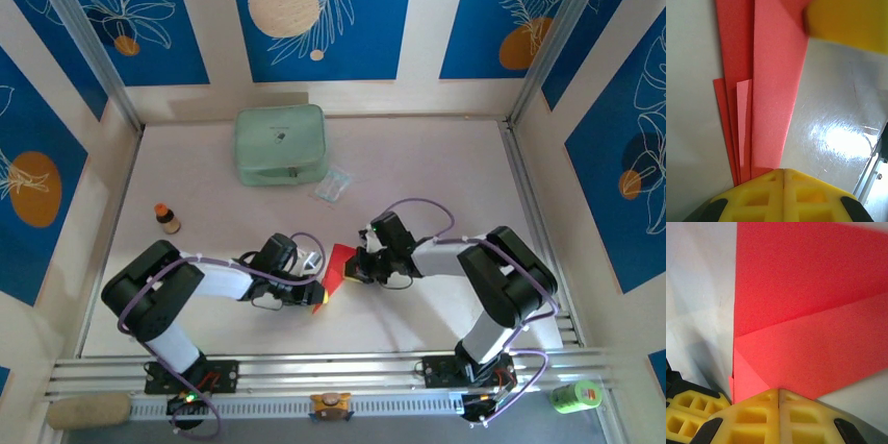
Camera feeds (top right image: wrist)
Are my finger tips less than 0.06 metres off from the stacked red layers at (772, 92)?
yes

